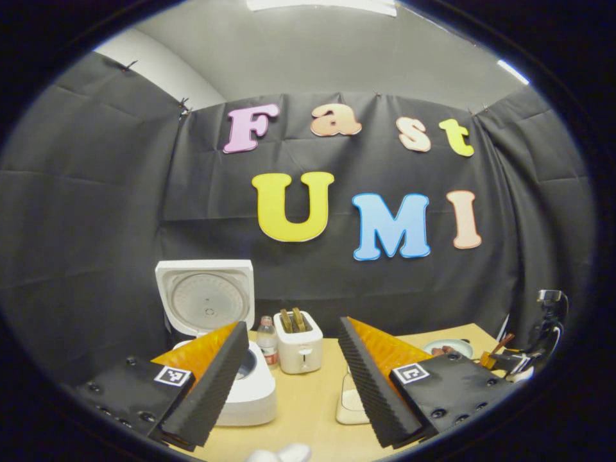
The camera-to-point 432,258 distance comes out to 83.5 cm.
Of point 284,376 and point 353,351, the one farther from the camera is point 284,376.
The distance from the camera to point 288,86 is 220.5 cm.
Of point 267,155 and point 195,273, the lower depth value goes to point 195,273.
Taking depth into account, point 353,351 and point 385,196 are 88.3 cm apart.
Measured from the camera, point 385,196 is 88.0 cm away.
